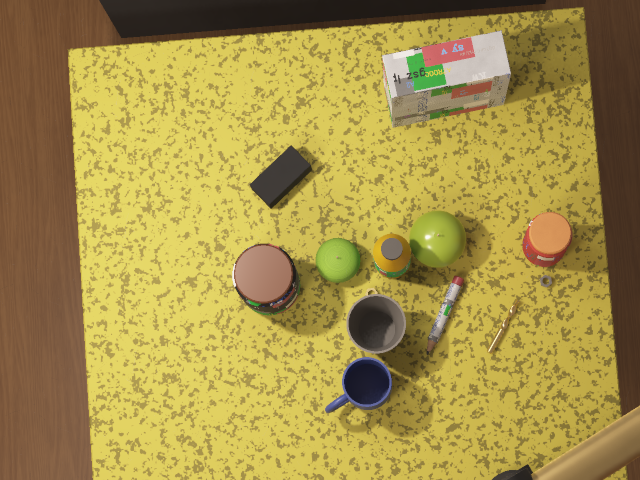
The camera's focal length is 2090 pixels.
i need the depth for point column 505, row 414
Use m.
3.02

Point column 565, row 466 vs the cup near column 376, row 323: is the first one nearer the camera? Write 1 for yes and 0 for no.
1

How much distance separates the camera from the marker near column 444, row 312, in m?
3.02

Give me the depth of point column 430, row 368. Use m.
3.03

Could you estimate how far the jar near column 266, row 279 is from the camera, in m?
2.91

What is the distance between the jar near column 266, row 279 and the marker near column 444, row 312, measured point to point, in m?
0.28

